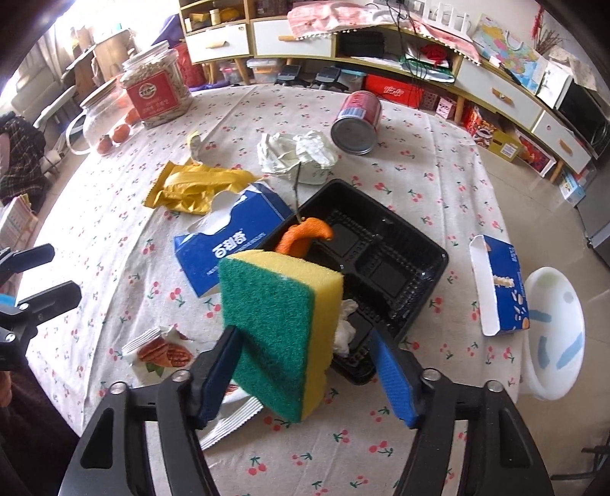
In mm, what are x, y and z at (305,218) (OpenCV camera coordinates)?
(1, -22, 179)

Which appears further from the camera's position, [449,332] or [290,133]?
[290,133]

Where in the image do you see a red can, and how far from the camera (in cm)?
(357, 118), 21.2 cm

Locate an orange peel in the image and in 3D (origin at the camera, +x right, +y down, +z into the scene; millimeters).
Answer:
[305, 232], at (0, -10, 158)

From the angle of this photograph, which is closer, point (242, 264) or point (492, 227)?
point (242, 264)

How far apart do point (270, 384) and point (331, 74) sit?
1133 mm

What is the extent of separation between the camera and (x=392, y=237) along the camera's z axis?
181 millimetres

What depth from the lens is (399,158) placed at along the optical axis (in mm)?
249

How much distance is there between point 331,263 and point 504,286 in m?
0.160

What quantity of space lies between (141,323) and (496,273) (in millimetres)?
317

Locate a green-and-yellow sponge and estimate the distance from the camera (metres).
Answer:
[267,305], 0.095 metres

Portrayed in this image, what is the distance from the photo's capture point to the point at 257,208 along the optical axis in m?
0.187

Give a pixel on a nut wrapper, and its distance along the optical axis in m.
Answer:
[163,350], 0.143 m

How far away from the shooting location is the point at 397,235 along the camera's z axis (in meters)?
0.177

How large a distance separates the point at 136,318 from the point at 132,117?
412 millimetres

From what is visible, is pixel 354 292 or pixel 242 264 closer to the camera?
pixel 242 264

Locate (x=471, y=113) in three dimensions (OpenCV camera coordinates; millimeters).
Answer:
(793, -677, 787)

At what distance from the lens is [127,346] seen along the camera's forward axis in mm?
133

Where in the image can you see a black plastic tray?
[412, 267]

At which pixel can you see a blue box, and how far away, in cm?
(499, 286), 14.9 cm

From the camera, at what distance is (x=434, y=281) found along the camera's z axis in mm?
143

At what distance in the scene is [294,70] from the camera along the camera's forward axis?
2.823 feet

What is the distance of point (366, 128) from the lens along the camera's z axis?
0.219 metres
